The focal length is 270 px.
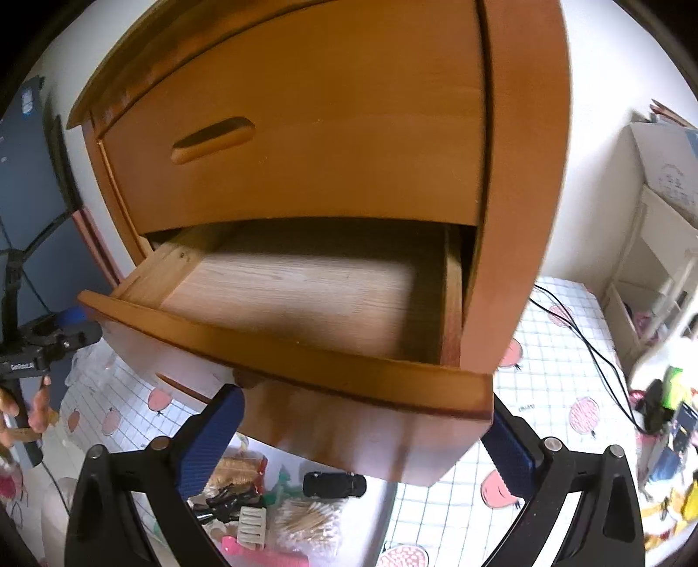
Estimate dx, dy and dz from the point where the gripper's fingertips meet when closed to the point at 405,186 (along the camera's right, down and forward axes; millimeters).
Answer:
(30, -105, 14)

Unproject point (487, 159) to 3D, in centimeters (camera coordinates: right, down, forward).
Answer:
(7.1, -7.7, 11.4)

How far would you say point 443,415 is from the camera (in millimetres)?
80

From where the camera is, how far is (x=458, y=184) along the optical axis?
0.432 feet

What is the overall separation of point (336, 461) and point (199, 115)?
10.09 inches

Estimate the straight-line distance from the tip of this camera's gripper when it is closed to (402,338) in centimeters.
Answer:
9.6

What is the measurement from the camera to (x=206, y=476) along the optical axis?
6.8cm

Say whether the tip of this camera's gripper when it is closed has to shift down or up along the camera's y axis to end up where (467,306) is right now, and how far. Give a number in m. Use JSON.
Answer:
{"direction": "up", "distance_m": 0.036}

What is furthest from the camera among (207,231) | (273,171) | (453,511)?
(207,231)

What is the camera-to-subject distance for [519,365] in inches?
14.03

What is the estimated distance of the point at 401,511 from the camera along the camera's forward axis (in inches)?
9.52

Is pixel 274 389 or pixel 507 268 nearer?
pixel 274 389

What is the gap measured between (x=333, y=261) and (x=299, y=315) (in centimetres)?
8.6

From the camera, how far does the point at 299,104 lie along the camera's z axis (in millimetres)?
122

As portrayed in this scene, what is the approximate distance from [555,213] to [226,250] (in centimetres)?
38.8

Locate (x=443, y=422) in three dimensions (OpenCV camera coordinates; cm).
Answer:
(3.1, 4.0, 8.3)

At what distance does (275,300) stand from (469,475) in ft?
1.01

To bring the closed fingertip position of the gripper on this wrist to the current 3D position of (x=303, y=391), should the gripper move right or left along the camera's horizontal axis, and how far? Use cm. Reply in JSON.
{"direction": "left", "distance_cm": 1.9}

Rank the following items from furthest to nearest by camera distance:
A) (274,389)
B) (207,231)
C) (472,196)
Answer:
(207,231)
(472,196)
(274,389)

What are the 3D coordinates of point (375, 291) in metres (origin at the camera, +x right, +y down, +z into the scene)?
(0.022, -0.014, 0.260)

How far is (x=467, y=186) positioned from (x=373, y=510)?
1.074 feet

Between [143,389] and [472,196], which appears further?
[143,389]

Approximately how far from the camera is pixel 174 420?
0.35 metres

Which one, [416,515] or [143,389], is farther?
[143,389]

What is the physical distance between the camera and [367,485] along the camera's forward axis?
9.93 inches

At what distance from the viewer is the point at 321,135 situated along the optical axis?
13.3 centimetres
